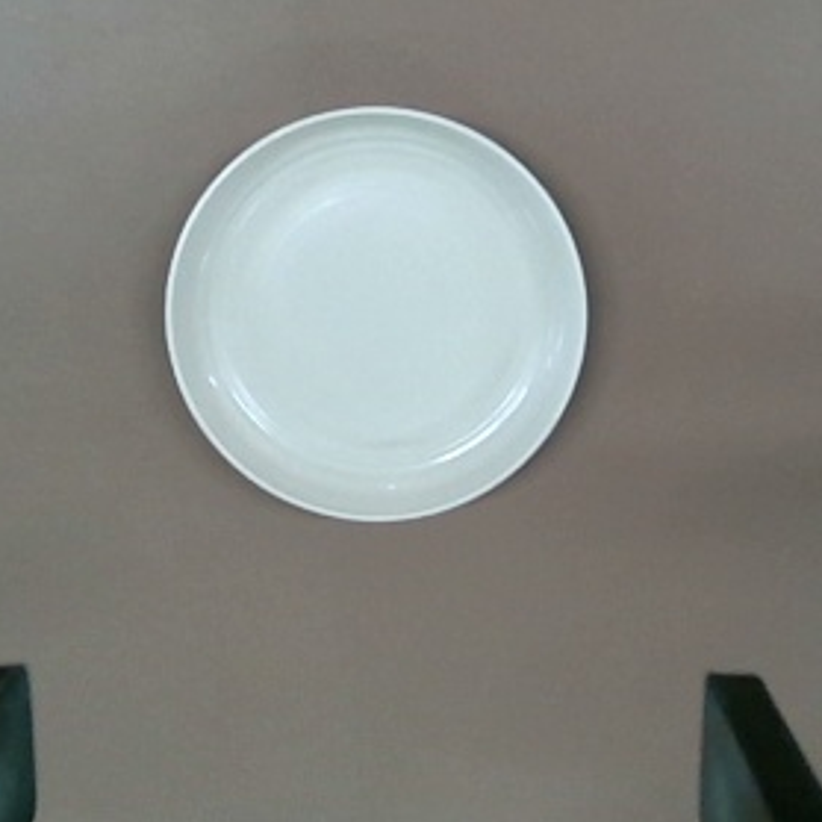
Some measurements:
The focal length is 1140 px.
width of the beige plate? Tell me briefly.
Best guess: 198 mm.
Quick one: depth of the beige plate? Tell me briefly.
Approximately 545 mm.
